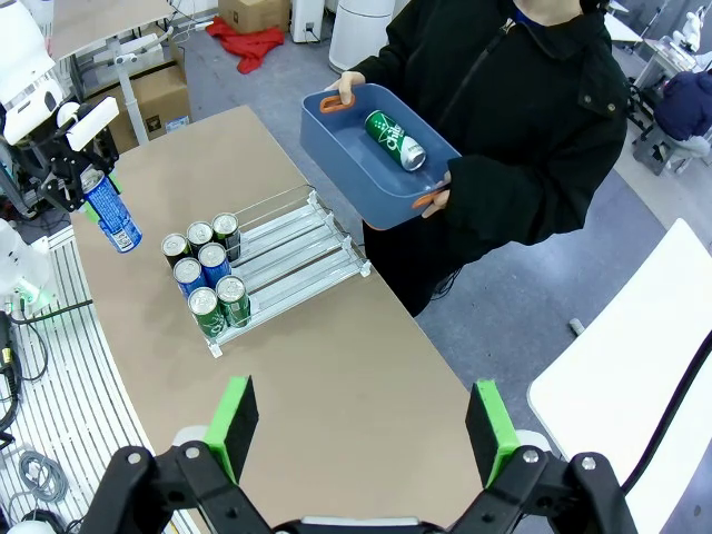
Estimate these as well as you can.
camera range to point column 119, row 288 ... 78.4 centimeters
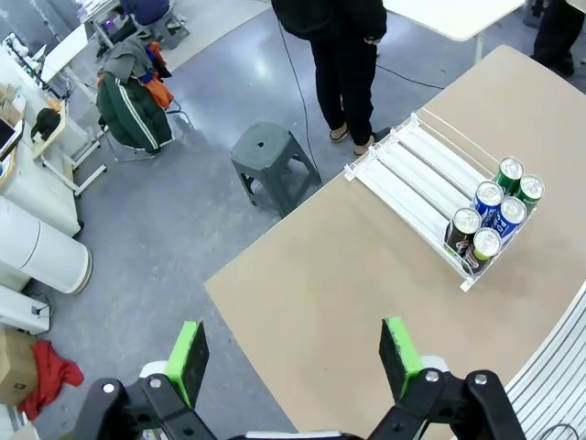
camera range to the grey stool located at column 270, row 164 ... 145.9 centimeters
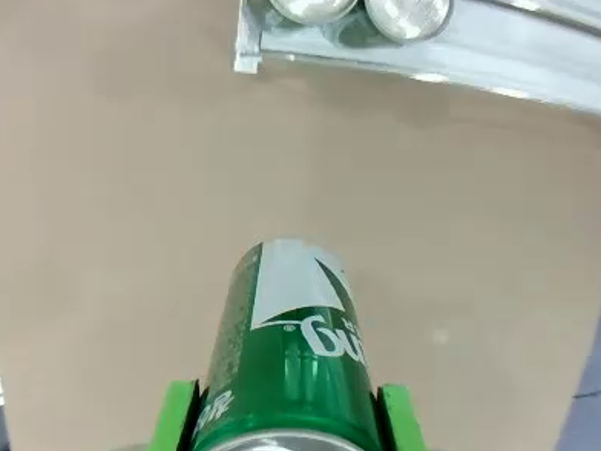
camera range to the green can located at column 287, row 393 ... 11.4 centimeters
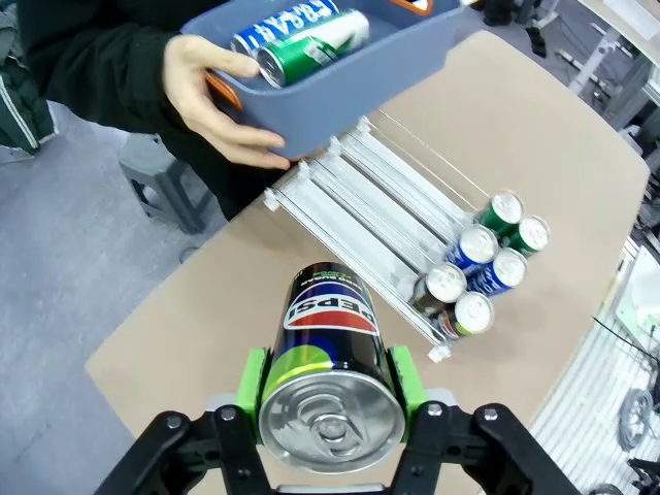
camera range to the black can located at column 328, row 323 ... 13.3 centimeters
